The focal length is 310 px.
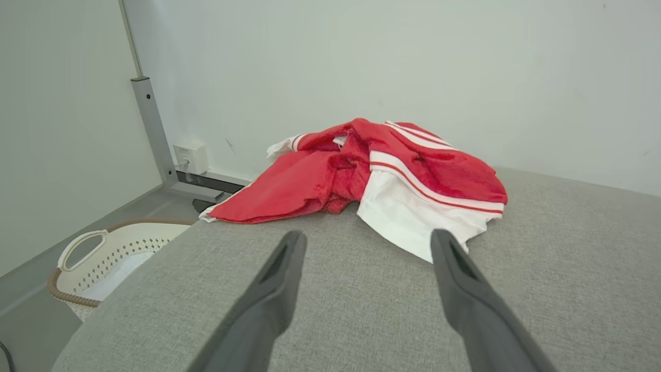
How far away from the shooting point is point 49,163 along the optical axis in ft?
2.412

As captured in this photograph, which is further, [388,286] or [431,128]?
[431,128]

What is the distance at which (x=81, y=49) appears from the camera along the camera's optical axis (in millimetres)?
736

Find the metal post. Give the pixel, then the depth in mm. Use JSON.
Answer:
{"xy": [154, 131], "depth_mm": 963}

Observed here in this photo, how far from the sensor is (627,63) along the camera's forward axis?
1.714ft

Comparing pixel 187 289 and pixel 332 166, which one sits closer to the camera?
pixel 187 289

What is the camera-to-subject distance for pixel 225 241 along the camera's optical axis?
31.7 cm

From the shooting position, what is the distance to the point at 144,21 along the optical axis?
35.84 inches

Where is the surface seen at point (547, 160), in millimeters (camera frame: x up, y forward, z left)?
(58, 663, -489)

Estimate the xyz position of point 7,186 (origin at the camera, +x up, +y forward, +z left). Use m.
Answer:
(-0.002, 0.668, 0.662)

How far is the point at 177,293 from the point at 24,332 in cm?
64.7

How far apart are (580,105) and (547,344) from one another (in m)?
0.598

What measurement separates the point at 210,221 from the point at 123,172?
72.4cm

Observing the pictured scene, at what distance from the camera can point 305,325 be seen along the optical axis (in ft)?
0.737

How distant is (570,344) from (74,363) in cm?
35.5

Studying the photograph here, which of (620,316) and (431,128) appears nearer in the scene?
(620,316)

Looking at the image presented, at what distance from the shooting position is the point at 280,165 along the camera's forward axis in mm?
414

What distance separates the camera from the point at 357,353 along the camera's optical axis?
20.5 centimetres
